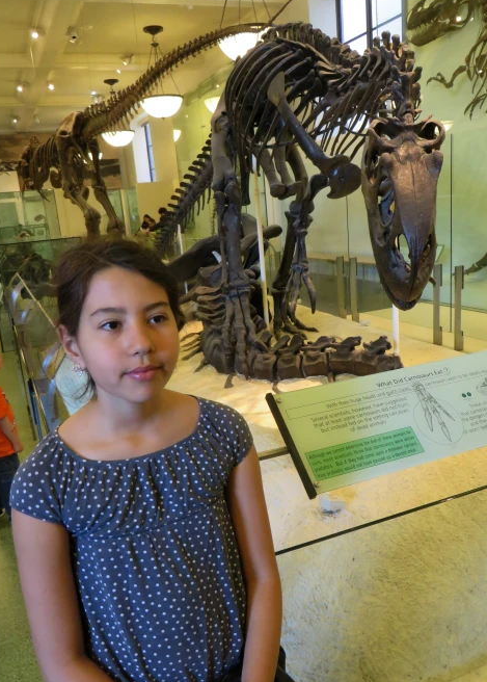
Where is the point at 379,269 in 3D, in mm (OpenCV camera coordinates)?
(584, -304, 2466)

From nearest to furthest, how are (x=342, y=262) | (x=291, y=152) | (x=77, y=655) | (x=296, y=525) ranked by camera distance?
(x=77, y=655) → (x=296, y=525) → (x=291, y=152) → (x=342, y=262)

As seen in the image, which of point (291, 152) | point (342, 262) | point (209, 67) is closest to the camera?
point (291, 152)

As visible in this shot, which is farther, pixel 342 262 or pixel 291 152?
pixel 342 262

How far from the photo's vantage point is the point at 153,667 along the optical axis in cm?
89

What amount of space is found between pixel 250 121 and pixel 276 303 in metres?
1.33

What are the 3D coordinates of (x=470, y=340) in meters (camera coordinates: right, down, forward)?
(1.77, 0.00, 4.44)

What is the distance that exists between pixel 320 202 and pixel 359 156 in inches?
29.2

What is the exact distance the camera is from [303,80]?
322cm

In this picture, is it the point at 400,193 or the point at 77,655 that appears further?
the point at 400,193

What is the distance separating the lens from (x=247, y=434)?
1019 mm

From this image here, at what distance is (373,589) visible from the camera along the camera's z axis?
1890 millimetres

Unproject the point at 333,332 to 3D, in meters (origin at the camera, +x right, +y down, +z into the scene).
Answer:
(0.72, -0.07, 4.54)

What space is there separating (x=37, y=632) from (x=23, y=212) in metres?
8.03

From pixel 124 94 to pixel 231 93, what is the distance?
8.52 feet

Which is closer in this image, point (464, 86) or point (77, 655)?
point (77, 655)

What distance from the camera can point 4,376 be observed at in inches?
202

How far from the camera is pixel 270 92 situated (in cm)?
328

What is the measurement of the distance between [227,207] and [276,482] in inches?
82.5

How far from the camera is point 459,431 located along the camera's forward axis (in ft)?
5.63

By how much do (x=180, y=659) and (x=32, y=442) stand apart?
2977 millimetres

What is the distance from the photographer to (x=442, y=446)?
1.67 m

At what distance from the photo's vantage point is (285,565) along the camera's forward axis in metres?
1.92
